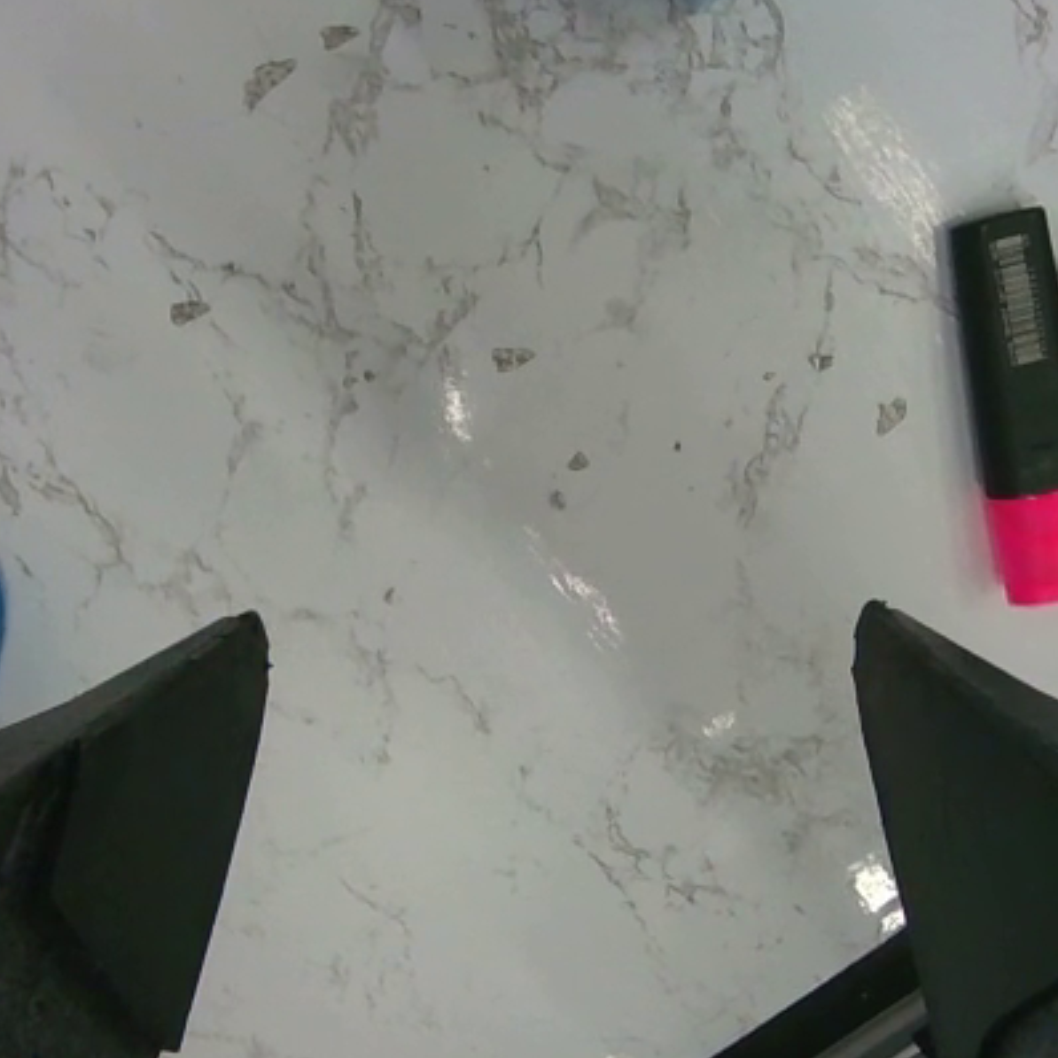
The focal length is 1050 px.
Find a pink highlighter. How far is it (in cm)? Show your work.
Pixel: (1027, 426)
Endpoints: (997, 216), (1054, 602)
Size in pixels = √((1054 - 997)² + (602 - 216)²) = 390 px
True size ≈ 10.4 cm
Depth = focal length · true size / size in pixels = 1050 · 10.4 / 390 = 28.0 cm
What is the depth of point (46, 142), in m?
0.26
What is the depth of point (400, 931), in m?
0.32
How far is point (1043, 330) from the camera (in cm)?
26.6
